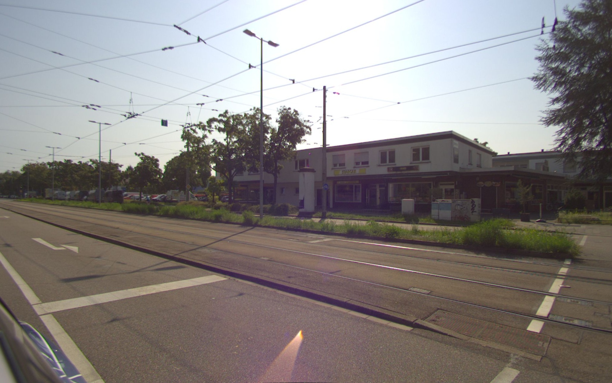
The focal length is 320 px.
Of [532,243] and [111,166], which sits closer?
[532,243]

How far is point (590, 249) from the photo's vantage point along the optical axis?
9515 millimetres

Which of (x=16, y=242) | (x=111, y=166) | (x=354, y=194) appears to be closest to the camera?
(x=16, y=242)

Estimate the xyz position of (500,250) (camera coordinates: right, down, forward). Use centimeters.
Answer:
(577, 169, 922)

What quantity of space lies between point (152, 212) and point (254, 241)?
1773 centimetres

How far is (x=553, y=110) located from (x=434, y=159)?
9605 millimetres

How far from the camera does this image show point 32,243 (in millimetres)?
10917

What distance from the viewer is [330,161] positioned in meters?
35.2

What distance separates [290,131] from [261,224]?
17238mm

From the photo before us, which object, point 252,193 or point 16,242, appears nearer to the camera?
point 16,242

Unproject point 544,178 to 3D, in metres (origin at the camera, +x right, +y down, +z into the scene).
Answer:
(25.10, -1.14, 32.78)

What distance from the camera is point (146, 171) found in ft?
174

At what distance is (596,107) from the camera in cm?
2690

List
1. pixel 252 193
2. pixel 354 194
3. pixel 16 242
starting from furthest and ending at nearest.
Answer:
pixel 252 193, pixel 354 194, pixel 16 242

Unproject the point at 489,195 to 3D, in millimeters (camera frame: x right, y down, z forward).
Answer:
(16218, 431, 27365)

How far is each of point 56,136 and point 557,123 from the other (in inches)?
1477

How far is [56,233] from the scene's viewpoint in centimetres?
1481

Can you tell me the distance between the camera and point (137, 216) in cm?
2639

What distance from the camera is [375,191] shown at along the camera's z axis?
131ft

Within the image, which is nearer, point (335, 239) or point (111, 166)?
point (335, 239)

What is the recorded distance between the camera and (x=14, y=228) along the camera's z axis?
16.7m

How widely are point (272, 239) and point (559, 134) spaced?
1244 inches

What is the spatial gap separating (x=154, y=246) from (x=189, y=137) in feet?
96.4
